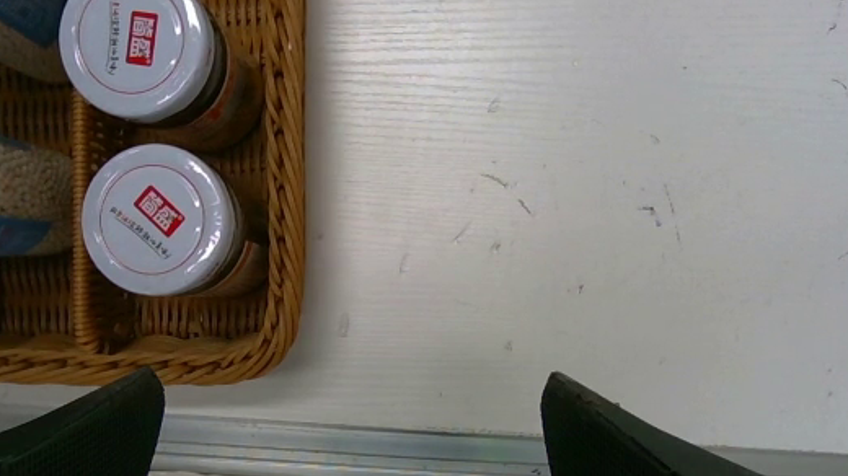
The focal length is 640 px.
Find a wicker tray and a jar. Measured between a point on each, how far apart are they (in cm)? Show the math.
Wicker tray: at (20, 318), depth ~ 36.7 cm
Jar: at (150, 61), depth ~ 25.3 cm
Difference in the image plane ~ 15.6 cm
Depth difference = 36.7 - 25.3 = 11.4 cm
Total distance = sqrt(difference in the image plane**2 + depth difference**2) = sqrt(15.6**2 + 11.4**2) = 19.3 cm
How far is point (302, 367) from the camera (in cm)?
36.4
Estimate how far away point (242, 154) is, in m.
0.350
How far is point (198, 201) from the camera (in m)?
0.254
